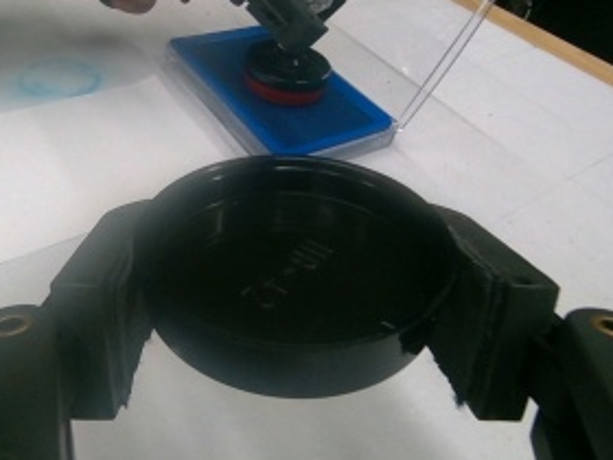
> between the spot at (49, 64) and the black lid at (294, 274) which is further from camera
the spot at (49, 64)
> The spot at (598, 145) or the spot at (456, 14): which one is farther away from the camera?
the spot at (456, 14)
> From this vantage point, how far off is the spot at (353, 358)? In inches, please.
3.0 inches
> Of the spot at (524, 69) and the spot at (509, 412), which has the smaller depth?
the spot at (509, 412)
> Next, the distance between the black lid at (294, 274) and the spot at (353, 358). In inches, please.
1.3 inches
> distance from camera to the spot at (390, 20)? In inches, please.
16.9 inches
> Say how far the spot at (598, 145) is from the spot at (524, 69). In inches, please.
3.9 inches
